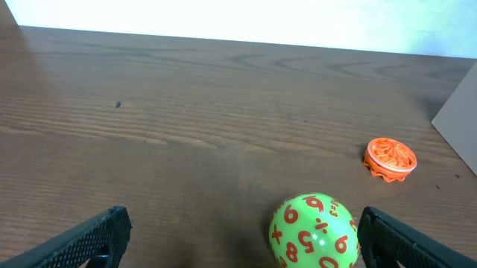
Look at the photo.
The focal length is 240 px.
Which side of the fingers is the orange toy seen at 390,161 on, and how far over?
6.4 in to the right.

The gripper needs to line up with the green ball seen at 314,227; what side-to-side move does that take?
Should be 1.9 in to the right.

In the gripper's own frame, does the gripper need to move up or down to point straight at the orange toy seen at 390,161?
Move the gripper down.

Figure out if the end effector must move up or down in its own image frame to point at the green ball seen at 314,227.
Looks like down.

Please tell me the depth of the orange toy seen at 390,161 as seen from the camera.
Roughly 10.3 in.

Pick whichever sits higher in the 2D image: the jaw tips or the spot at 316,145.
The spot at 316,145 is higher in the 2D image.

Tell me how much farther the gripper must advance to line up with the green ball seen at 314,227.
Close to 1.7 in.

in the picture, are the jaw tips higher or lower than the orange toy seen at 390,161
The jaw tips are lower in the picture.

